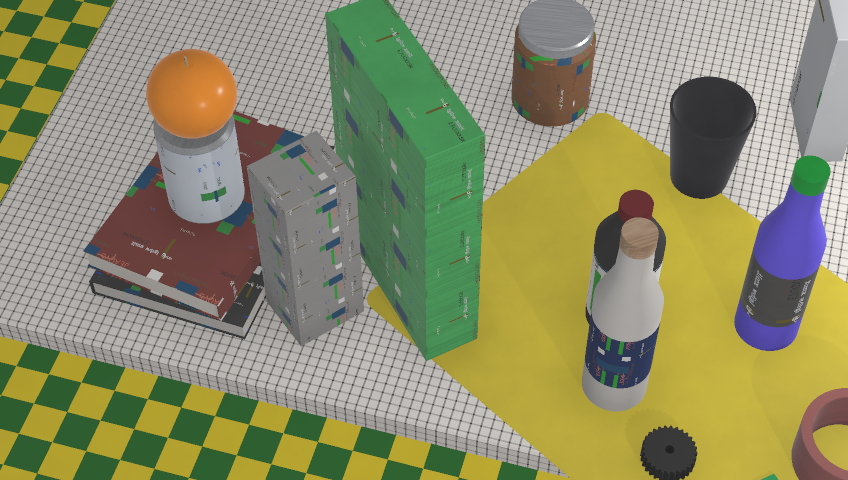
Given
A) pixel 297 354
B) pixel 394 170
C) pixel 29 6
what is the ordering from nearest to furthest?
pixel 394 170 → pixel 297 354 → pixel 29 6

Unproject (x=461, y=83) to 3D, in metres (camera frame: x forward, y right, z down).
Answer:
(1.694, 0.040, -0.167)

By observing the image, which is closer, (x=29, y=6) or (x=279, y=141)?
(x=279, y=141)

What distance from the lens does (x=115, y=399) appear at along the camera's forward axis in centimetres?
240.7

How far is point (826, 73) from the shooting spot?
152.4 centimetres

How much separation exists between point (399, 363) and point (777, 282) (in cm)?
35.3

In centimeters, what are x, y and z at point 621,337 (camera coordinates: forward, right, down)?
(135.3, 16.8, 8.3)

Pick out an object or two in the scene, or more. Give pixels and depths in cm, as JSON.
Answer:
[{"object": "gear", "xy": [668, 453], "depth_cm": 140.4}, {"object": "jar", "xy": [553, 62], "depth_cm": 157.5}]

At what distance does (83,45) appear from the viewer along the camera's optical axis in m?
2.85

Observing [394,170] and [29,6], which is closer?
[394,170]

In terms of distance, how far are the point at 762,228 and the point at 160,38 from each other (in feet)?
2.33

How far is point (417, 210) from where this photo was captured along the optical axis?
1.32 m

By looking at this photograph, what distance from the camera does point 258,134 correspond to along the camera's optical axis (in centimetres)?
159.1

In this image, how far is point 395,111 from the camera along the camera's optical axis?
127.7 cm

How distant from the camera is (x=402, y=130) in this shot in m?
1.27

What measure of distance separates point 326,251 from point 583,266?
0.28 metres

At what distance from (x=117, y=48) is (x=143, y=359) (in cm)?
40.4

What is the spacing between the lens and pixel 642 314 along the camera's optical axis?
133.3 centimetres
